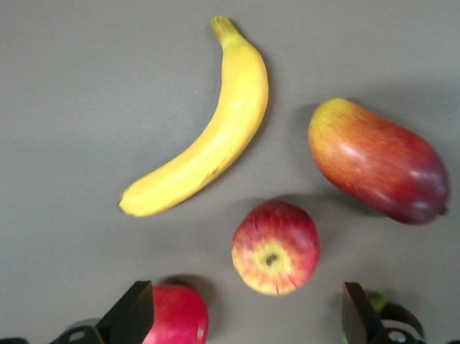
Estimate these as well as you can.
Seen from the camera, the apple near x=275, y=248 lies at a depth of 23.8 cm.
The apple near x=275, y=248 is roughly 7.2 cm across.
